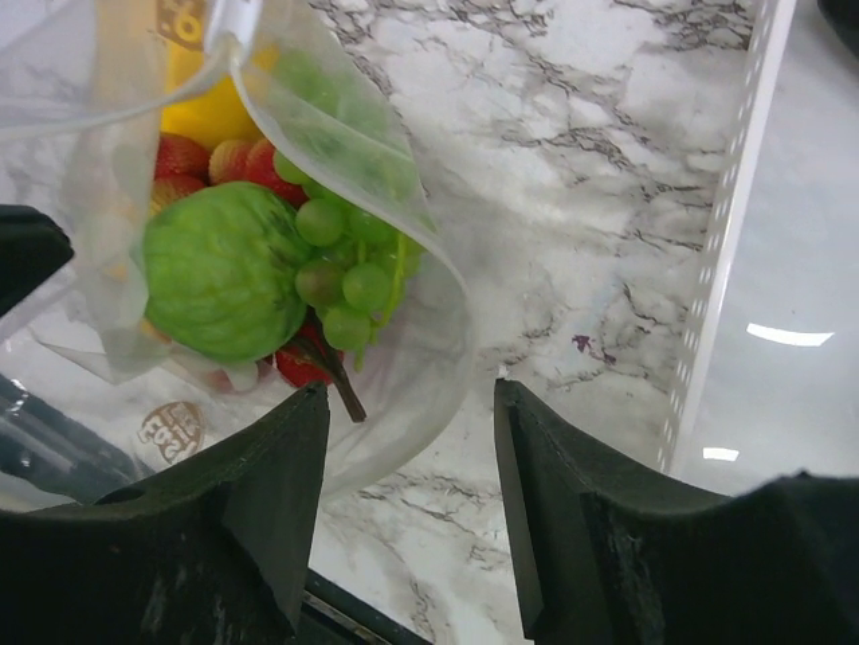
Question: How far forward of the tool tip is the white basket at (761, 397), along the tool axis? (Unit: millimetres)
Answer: 58 millimetres

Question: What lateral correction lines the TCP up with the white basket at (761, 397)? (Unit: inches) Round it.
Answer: 7 inches right

